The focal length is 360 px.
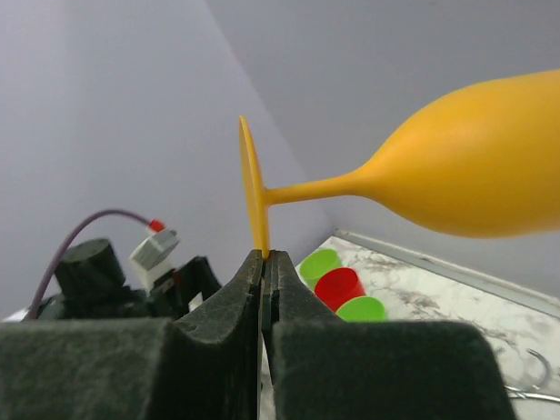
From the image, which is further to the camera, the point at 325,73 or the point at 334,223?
the point at 334,223

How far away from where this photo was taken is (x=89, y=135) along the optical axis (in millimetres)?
783

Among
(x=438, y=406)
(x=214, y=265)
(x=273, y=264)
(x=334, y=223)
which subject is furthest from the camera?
(x=334, y=223)

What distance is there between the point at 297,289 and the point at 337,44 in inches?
23.89

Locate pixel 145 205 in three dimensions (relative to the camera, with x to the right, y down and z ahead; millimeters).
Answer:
(-323, -10, 858)

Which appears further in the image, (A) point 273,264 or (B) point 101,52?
(B) point 101,52

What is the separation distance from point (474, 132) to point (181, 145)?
31.82 inches

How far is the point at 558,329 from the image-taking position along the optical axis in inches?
20.94

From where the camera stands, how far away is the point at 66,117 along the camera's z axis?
75.8cm

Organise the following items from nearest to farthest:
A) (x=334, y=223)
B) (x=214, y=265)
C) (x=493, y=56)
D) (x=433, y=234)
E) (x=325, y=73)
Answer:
1. (x=493, y=56)
2. (x=325, y=73)
3. (x=433, y=234)
4. (x=214, y=265)
5. (x=334, y=223)

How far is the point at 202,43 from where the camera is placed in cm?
86.6

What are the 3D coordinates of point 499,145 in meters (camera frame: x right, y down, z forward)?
(0.090, -0.026, 0.144)

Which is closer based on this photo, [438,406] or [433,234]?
[438,406]

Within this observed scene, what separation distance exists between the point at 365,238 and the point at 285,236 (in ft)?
0.76

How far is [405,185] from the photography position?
0.16 meters

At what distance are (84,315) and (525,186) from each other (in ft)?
1.62

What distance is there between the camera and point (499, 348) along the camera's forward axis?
55.2cm

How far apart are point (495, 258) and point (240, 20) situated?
0.72 meters

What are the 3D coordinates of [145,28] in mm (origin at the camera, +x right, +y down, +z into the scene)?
(-304, -408, 803)

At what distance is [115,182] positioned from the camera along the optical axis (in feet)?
2.69

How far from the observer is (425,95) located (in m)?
0.54

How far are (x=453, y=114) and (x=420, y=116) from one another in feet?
0.05

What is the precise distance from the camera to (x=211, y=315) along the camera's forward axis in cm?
8.1
